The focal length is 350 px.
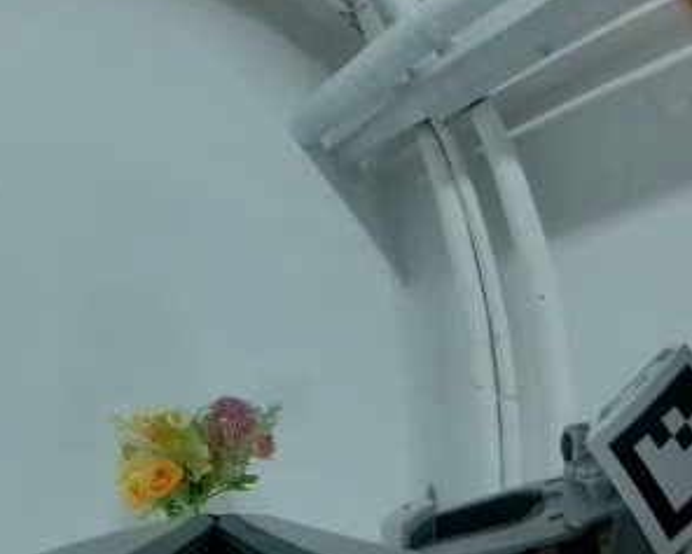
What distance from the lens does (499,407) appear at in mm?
923

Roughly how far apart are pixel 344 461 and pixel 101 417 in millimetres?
657

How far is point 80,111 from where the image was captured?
0.619 metres

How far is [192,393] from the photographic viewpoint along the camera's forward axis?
2.014 ft

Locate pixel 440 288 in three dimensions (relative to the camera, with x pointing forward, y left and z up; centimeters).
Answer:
(138.9, -35.2, -3.9)

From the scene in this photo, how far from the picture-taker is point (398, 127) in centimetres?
125.2

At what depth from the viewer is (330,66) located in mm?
1678

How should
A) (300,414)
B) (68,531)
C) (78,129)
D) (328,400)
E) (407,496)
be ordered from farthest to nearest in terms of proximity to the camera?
1. (407,496)
2. (328,400)
3. (300,414)
4. (78,129)
5. (68,531)

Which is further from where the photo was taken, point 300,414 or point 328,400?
point 328,400

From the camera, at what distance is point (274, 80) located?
4.117ft

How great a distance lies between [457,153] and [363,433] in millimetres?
909

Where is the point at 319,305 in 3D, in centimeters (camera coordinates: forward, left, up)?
(99.9, 7.2, -7.7)

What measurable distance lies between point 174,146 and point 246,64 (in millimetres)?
574

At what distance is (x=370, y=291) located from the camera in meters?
1.233

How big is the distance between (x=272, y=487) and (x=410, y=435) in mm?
628

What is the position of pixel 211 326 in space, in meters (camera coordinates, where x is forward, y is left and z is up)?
(0.703, 0.278, -0.100)

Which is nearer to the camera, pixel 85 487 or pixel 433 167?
pixel 85 487

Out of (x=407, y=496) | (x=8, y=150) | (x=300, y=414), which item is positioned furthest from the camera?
(x=407, y=496)

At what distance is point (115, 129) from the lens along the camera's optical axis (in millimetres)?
676

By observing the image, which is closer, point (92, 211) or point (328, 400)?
point (92, 211)

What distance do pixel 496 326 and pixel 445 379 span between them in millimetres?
376

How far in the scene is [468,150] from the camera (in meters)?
1.247

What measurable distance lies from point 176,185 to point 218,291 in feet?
0.889
